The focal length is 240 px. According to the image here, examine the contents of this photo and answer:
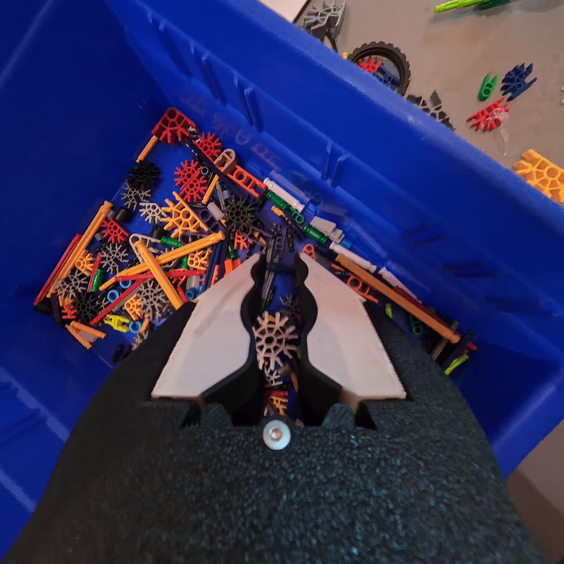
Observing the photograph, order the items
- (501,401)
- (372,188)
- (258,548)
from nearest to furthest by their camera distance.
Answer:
(258,548) → (372,188) → (501,401)

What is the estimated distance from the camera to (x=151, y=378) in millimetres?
67

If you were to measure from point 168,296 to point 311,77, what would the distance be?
0.145m

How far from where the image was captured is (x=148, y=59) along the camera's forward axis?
0.442 feet

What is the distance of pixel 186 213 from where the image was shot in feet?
0.577

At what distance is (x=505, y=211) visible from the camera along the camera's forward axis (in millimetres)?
66

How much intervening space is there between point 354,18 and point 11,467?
322 millimetres

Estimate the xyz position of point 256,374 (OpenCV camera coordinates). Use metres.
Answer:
(-0.008, 0.030, 0.078)

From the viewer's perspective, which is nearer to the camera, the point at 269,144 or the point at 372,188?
the point at 372,188

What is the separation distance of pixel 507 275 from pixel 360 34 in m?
0.185

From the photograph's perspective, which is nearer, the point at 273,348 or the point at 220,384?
the point at 220,384

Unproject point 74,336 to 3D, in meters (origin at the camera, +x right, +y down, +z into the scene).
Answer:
(-0.159, 0.042, 0.183)

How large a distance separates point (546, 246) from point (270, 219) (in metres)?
0.138

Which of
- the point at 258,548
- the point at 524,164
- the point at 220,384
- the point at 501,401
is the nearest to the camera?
the point at 258,548

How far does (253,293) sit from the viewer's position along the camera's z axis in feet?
0.331

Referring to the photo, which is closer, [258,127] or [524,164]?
[258,127]

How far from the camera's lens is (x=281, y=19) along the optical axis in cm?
6.8

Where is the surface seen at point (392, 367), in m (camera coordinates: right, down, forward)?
(0.032, 0.025, 0.070)

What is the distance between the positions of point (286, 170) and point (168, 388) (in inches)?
4.73

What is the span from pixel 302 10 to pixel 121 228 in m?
0.200

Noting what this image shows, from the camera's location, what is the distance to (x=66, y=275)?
0.590ft

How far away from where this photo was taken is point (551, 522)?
154 mm

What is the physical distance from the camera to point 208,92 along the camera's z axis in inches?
4.77
